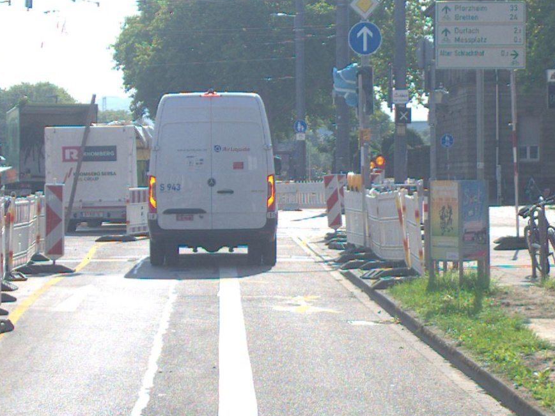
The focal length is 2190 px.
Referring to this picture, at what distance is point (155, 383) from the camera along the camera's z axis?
15.6 meters

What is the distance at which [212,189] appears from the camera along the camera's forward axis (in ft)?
107

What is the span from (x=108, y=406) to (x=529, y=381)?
2877mm

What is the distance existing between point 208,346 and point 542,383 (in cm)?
461

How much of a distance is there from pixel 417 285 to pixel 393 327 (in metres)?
3.49

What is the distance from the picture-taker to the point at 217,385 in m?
15.5

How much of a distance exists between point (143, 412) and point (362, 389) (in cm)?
203

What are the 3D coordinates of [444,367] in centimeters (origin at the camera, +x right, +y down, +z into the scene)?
(129, 122, 1693)

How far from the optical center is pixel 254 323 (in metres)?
21.2

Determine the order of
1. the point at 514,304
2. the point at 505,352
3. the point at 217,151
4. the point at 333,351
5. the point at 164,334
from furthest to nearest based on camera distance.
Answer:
the point at 217,151
the point at 514,304
the point at 164,334
the point at 333,351
the point at 505,352

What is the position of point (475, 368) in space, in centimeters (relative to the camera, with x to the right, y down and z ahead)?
(153, 124, 1699)

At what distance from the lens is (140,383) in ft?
50.9

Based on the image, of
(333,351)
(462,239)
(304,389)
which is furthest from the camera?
(462,239)

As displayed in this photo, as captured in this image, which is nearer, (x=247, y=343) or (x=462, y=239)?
(x=247, y=343)

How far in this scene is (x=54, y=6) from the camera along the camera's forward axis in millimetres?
52523

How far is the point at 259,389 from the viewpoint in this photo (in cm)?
1513

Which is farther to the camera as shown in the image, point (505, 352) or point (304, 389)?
point (505, 352)

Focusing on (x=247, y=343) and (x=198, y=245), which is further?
(x=198, y=245)

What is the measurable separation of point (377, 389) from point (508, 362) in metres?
1.38

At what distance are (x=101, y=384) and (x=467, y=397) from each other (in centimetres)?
272

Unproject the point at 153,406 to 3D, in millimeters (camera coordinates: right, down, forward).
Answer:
(-798, 1274, 14152)

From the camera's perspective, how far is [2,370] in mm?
16429

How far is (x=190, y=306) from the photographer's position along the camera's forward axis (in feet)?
77.4
